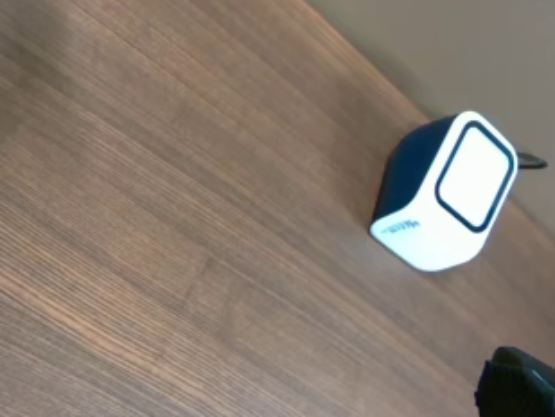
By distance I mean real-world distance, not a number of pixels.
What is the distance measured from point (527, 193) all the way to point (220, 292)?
43.0 centimetres

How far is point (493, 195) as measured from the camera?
542 mm

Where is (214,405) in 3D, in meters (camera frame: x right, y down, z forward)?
(-0.044, 0.135, 0.406)

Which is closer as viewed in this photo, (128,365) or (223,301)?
(128,365)

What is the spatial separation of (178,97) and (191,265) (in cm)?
12.9

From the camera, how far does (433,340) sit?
0.568 metres

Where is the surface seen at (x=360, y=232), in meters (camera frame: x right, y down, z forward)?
(0.071, 0.021, 0.537)

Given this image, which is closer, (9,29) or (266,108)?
(9,29)

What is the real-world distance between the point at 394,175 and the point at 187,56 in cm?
22.2

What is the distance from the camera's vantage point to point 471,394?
58.4 centimetres

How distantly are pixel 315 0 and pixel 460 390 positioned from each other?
0.392 m

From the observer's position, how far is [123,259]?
0.384 m

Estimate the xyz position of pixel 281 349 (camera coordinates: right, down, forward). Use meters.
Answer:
(0.001, 0.106, 0.453)

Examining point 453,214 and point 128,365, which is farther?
point 453,214

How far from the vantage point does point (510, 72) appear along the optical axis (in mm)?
576

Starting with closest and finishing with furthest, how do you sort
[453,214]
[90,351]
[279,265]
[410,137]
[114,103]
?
[90,351] → [114,103] → [279,265] → [453,214] → [410,137]

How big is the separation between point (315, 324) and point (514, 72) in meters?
0.305

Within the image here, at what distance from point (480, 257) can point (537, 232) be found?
0.127 meters

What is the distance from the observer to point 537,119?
611 mm

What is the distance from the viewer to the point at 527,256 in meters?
0.703

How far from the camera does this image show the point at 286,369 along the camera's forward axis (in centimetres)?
45.2

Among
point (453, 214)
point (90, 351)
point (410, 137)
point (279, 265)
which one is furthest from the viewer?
point (410, 137)

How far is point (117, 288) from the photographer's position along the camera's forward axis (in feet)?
1.237
